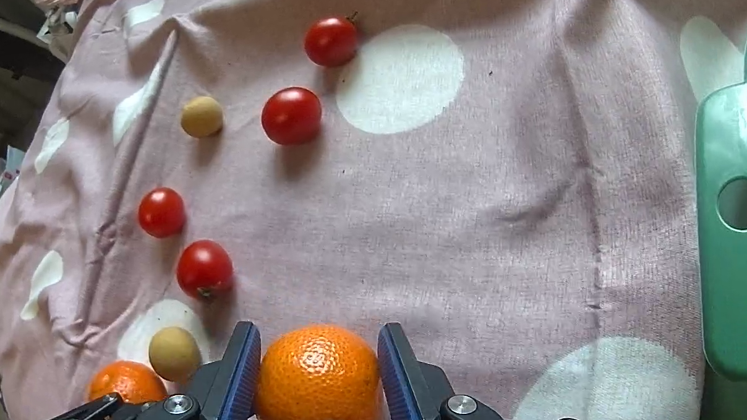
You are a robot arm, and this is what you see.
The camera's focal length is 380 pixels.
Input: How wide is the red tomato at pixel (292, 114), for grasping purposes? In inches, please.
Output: About 1.2 inches
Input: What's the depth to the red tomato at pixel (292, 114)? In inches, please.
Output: About 6.9 inches
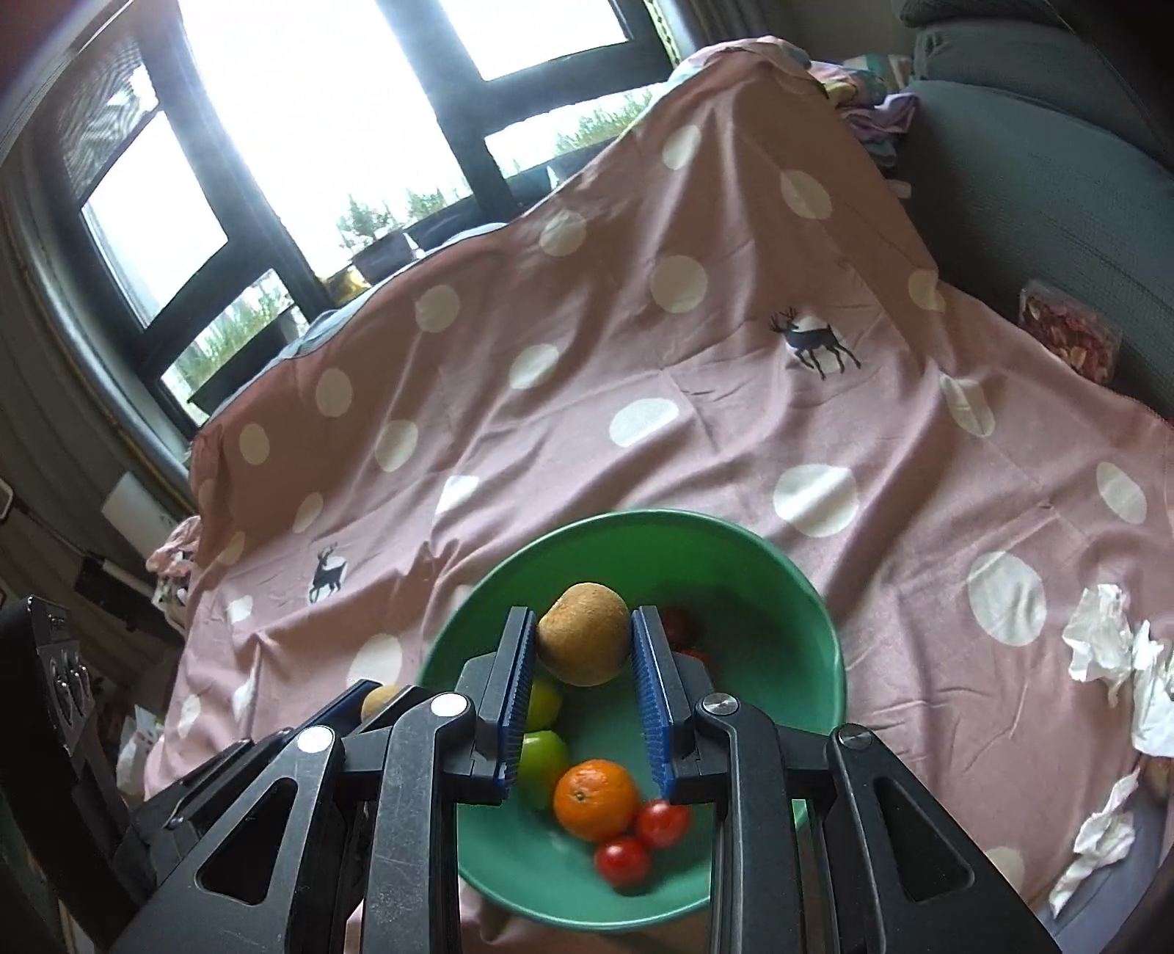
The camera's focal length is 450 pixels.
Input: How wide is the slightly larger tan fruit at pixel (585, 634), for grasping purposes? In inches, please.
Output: About 0.9 inches
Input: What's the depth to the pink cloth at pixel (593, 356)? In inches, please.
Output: About 19.8 inches
